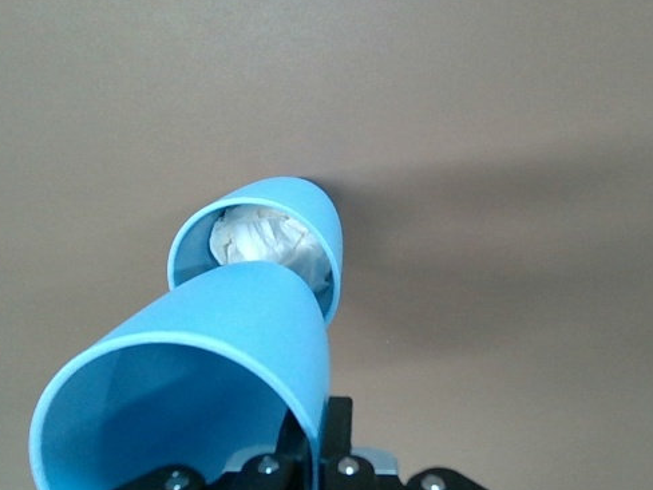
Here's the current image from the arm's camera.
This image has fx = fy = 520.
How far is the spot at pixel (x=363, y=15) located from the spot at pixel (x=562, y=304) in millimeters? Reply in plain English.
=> They're about 220 mm apart.
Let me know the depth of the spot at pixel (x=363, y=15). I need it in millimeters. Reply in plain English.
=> That's 292 mm.
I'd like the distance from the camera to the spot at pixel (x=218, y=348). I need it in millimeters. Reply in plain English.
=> About 134 mm.
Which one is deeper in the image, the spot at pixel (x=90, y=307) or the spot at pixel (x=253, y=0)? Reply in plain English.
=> The spot at pixel (x=90, y=307) is farther.
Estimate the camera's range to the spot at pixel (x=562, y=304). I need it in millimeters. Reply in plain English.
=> 331 mm or so.
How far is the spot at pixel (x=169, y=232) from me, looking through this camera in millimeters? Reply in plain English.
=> Approximately 348 mm.
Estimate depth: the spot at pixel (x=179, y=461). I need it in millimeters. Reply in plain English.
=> Somewhere near 187 mm.
